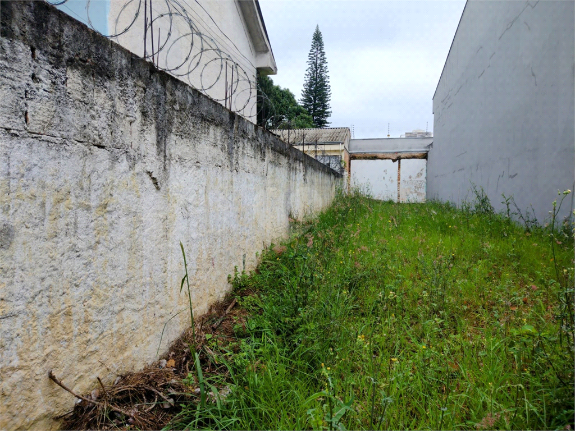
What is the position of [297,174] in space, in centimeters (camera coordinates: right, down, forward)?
(15, -64, 496)

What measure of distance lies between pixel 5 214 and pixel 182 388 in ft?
3.66

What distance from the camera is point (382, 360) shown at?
175 cm

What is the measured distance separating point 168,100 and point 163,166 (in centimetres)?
41

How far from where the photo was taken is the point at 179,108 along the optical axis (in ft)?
6.55

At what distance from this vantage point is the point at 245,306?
240 cm

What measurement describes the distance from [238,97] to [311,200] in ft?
11.0

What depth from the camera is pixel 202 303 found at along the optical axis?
225cm

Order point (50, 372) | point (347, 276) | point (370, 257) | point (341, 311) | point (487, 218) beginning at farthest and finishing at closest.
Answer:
point (487, 218) > point (370, 257) > point (347, 276) > point (341, 311) > point (50, 372)

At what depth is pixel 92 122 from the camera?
4.52ft

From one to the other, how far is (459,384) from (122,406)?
163cm

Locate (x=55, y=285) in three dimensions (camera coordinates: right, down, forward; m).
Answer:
(-0.90, 0.27, 1.23)

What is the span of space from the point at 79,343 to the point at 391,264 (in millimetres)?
2622

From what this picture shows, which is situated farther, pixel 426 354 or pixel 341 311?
pixel 341 311

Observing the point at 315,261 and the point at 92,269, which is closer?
the point at 92,269

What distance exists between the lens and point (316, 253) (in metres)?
2.87

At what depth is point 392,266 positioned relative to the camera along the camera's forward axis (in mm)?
3084

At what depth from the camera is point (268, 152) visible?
3627mm

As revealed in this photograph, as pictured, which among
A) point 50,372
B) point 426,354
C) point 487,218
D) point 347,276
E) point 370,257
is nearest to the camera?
point 50,372

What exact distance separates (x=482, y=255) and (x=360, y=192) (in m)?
6.46

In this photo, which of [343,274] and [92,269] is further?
[343,274]

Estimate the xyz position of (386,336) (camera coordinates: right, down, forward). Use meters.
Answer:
(0.63, 0.77, 2.02)

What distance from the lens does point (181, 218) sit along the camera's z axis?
2.00m
